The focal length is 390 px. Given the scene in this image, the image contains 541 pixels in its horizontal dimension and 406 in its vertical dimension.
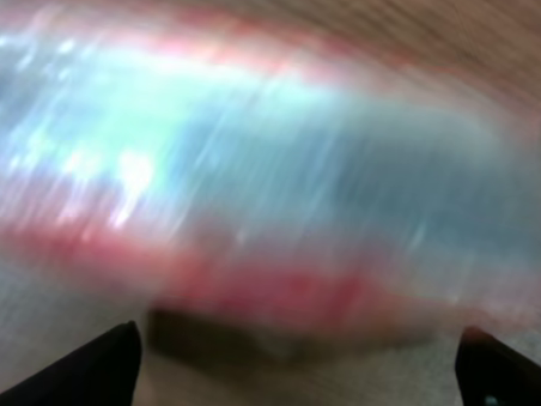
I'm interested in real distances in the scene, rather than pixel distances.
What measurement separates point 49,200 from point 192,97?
0.042 metres

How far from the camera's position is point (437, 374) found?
0.102 metres

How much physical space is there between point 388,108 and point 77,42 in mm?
69

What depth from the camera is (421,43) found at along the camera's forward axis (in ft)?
0.269

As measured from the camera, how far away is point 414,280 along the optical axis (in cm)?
9.5

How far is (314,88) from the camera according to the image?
0.279ft

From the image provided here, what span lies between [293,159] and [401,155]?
0.082 ft

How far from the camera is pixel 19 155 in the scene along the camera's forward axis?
0.092m

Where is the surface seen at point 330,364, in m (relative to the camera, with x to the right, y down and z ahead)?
(0.016, 0.043, 0.102)

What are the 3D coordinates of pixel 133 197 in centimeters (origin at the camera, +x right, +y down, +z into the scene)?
(-3.2, -0.1, 9.3)

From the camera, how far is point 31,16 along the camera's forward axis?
0.276ft

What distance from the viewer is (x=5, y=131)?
0.090m

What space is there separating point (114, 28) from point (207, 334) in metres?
0.075

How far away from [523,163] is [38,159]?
0.112 m

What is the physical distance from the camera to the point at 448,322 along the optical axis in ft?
0.321

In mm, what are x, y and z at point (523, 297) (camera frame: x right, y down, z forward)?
(66, 25, 95)

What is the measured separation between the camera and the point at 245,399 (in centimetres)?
10.6

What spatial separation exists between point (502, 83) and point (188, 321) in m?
0.094
